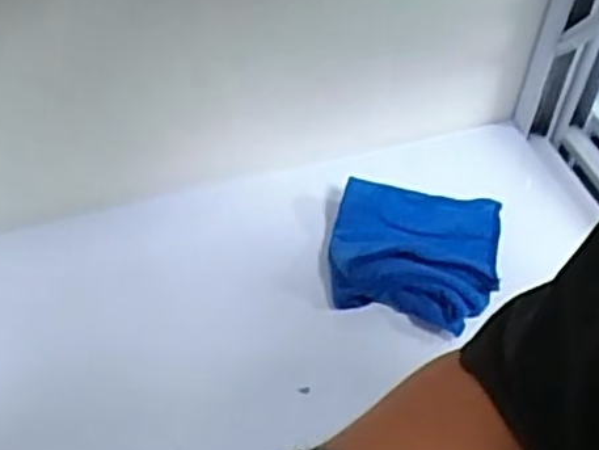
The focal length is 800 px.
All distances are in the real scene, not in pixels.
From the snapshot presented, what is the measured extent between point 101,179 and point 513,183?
1.859 ft

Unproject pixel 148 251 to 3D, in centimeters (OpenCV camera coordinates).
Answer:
(-16.2, 2.8, 84.8)

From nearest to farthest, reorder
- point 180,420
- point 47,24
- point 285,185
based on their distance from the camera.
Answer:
point 180,420 < point 47,24 < point 285,185

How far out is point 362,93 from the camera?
3.693ft

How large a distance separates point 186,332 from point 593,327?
1.768 feet

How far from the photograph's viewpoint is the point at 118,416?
0.771 m

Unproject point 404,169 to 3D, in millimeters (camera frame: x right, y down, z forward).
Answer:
(139, -74, 1071)

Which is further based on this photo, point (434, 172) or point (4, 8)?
point (434, 172)

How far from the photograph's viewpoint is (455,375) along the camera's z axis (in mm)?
374

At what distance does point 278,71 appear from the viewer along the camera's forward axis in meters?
1.027

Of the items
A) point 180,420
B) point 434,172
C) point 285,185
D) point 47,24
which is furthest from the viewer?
point 434,172

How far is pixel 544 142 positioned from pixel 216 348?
54.4 cm

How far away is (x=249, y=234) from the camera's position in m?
0.902

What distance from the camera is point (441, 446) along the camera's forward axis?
0.337 metres

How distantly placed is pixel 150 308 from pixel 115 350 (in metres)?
0.055

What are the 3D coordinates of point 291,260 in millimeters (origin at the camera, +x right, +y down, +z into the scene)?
(-9, 40, 902)

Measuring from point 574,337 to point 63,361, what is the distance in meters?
0.558

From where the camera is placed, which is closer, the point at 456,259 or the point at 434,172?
the point at 456,259

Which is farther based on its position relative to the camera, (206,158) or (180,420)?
(206,158)

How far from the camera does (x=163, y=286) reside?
833mm

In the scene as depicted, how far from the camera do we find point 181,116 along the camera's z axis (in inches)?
40.79

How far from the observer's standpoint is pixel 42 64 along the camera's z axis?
91.0cm

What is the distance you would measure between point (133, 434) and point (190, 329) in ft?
0.378
